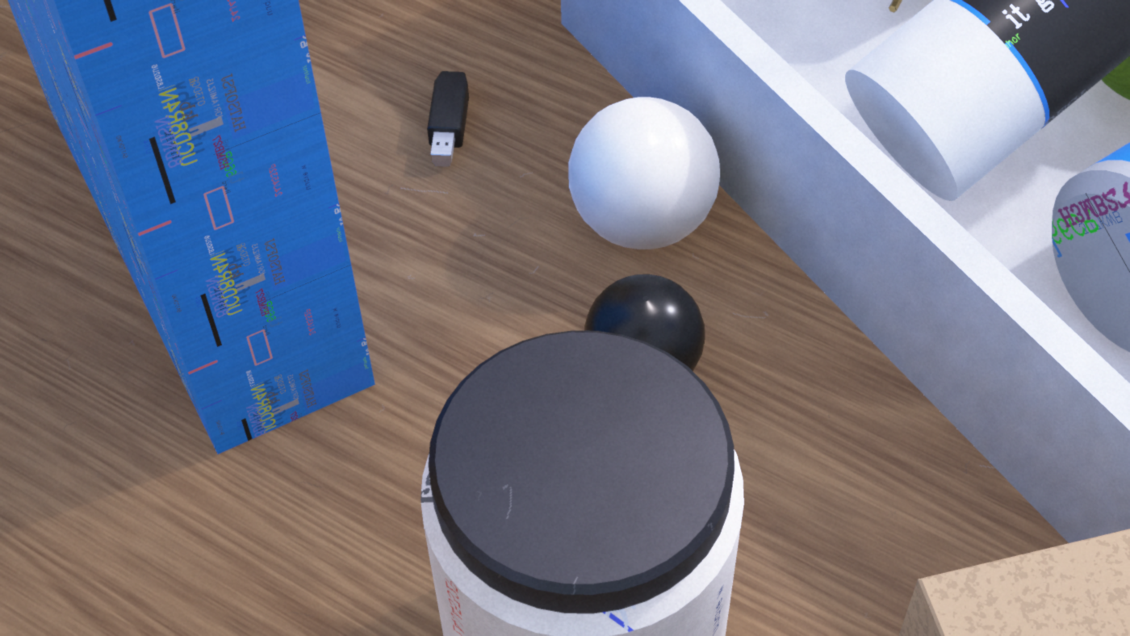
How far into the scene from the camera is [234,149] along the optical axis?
1.592ft

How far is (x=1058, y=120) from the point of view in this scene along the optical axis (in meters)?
0.68

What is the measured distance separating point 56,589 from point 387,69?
257mm

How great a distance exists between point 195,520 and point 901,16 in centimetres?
35.9

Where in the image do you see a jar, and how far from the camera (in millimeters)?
(582, 494), 439 millimeters

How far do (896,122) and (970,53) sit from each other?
0.119ft

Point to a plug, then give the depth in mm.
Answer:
(447, 115), 670 mm

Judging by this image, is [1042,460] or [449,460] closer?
[449,460]

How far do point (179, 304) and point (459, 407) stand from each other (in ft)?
0.39

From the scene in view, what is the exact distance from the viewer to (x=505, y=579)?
42.9 centimetres

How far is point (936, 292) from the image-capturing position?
1.845 feet

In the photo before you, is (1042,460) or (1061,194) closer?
(1042,460)

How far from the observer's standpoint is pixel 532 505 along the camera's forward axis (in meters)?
0.44

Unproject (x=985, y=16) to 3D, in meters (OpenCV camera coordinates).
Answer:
(0.144, -0.103, 0.575)

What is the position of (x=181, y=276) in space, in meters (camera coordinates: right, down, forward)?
(-0.117, -0.013, 0.515)

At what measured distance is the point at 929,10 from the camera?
0.59 meters

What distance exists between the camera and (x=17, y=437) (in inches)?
23.62

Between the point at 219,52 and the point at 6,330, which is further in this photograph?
the point at 6,330

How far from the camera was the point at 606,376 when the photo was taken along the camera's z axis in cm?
46.1
